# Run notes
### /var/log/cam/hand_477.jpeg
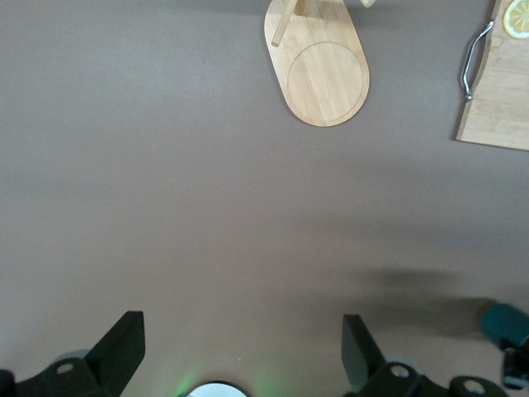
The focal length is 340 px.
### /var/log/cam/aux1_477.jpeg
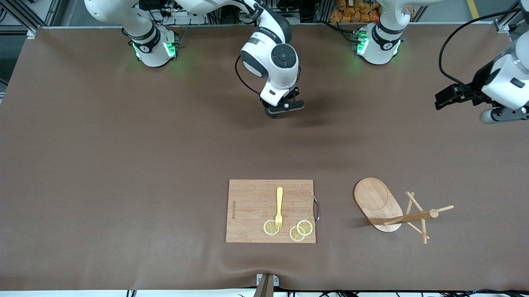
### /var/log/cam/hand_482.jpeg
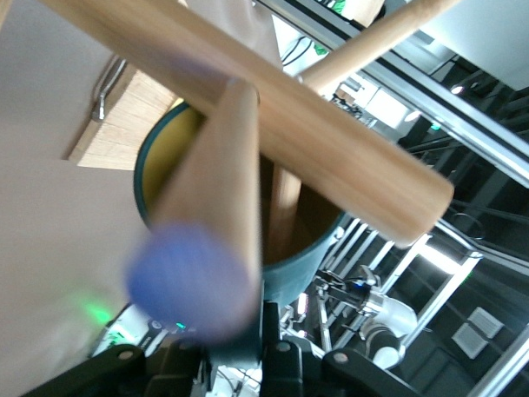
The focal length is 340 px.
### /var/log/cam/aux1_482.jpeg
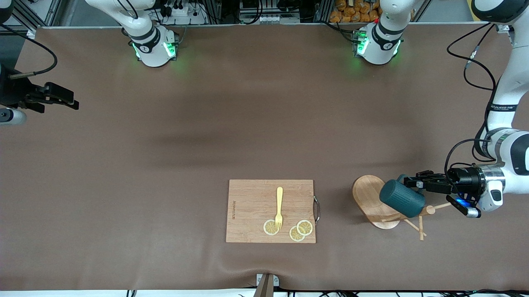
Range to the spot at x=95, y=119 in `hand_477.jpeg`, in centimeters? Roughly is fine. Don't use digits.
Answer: fifty-eight centimetres
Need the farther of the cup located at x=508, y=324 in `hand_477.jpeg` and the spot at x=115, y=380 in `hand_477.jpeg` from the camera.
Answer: the cup located at x=508, y=324 in `hand_477.jpeg`
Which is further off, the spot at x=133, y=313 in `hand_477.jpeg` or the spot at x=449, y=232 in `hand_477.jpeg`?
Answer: the spot at x=449, y=232 in `hand_477.jpeg`
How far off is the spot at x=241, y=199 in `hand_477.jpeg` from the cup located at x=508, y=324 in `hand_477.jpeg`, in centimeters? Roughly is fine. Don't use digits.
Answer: fifty centimetres
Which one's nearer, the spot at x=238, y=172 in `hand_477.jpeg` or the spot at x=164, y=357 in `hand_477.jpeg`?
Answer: the spot at x=238, y=172 in `hand_477.jpeg`
